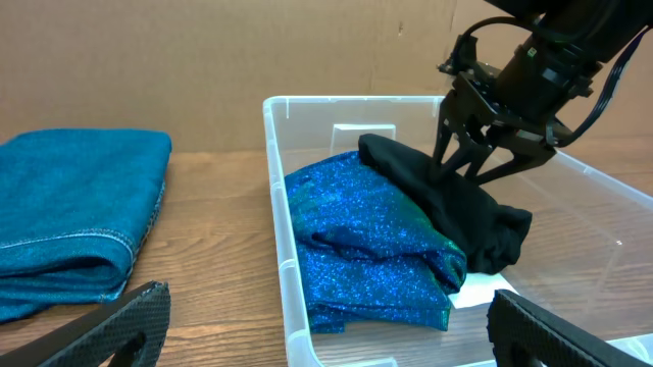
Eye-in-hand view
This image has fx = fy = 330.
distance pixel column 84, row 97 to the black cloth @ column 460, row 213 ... 56.8cm
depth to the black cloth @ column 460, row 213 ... 31.9cm
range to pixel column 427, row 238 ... 28.8cm
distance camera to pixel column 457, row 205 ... 32.3cm
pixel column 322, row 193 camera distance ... 34.1cm
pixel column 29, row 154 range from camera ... 41.1cm
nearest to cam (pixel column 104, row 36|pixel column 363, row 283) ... pixel column 363, row 283
